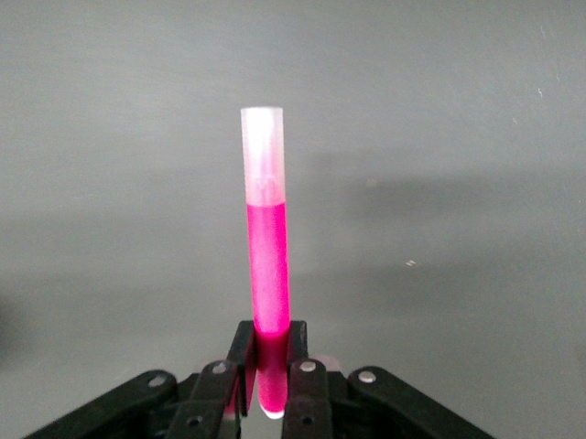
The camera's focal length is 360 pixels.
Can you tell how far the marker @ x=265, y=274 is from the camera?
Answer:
about 0.138 m
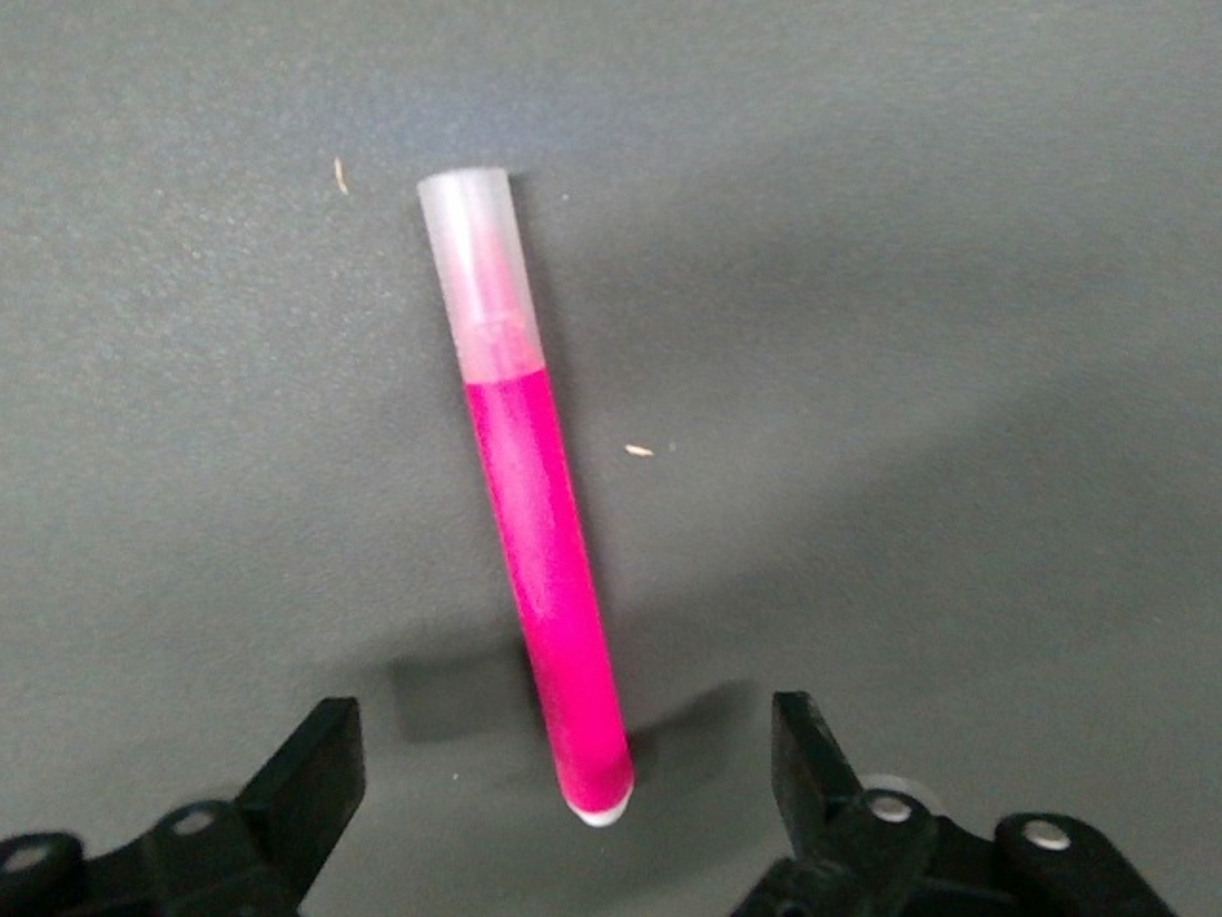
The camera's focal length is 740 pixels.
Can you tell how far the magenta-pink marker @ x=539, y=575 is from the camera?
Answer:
about 0.146 m
